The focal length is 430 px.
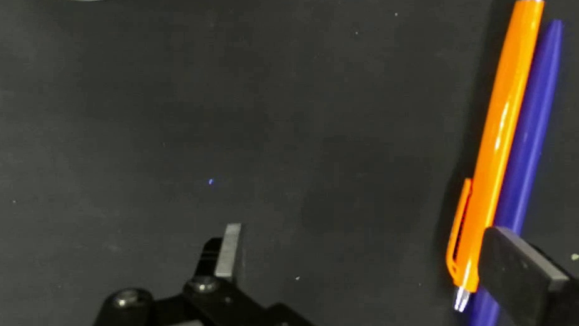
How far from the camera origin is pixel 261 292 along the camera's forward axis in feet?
0.65

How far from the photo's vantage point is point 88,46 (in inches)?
6.86

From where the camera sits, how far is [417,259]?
18.7 cm

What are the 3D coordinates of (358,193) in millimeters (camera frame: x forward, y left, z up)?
(181, -29, -13)

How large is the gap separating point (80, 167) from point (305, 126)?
101mm

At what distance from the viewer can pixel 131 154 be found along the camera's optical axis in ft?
0.61

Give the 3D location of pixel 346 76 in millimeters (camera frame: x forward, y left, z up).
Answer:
(170, -22, 33)

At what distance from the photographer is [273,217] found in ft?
0.61

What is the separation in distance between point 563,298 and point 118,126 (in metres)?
0.17

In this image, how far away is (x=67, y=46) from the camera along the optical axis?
0.17 meters

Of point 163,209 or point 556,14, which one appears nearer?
point 556,14

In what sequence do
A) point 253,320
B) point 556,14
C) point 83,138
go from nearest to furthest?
1. point 253,320
2. point 556,14
3. point 83,138

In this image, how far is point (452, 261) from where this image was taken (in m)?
0.18

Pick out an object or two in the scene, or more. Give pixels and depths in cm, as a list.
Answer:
- blue pen [537, 112]: 16.0 cm
- orange pen [500, 131]: 16.2 cm
- black mat [322, 118]: 17.5 cm

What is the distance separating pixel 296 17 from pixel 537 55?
8.8cm

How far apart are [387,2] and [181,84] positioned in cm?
8.5

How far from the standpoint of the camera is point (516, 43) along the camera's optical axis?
0.15 metres
